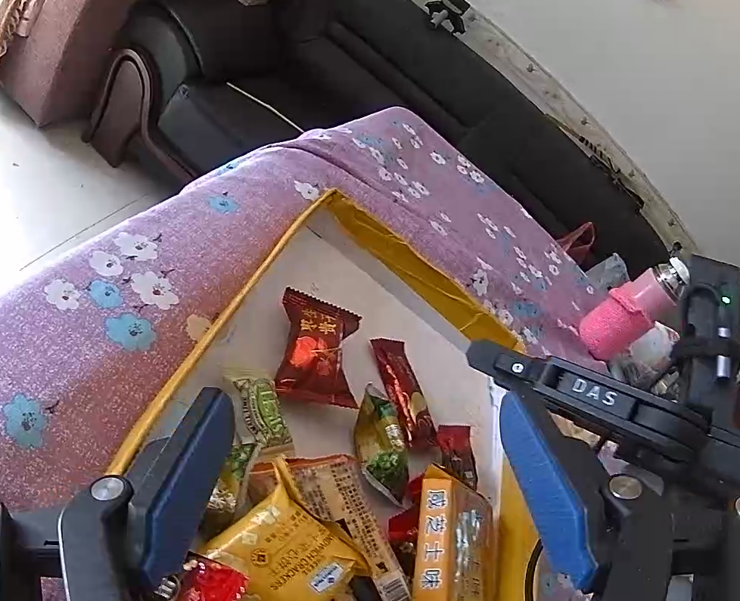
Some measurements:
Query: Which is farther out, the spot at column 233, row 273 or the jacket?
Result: I can't see the jacket here.
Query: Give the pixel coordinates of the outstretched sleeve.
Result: I can't tell, because I don't see any outstretched sleeve.
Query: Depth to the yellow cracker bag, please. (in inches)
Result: The yellow cracker bag sits about 6.1 inches away.
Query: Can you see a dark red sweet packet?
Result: yep
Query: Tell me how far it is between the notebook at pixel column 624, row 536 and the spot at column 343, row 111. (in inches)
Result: The camera can't see the notebook from here.
